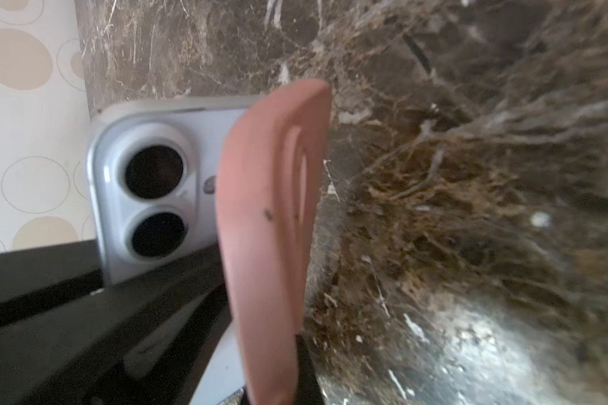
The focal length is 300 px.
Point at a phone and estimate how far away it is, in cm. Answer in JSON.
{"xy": [155, 150], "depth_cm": 7.1}
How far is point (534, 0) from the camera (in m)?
0.078
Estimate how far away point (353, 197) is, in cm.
12.8
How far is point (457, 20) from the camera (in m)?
0.092
